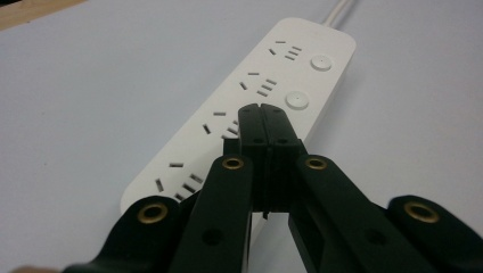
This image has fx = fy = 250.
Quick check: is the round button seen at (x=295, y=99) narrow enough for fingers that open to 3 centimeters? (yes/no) Yes
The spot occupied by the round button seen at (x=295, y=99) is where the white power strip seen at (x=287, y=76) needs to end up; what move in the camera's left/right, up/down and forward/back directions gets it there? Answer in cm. 0.3 centimeters to the right, then 1.8 centimeters down, then 1.4 centimeters back
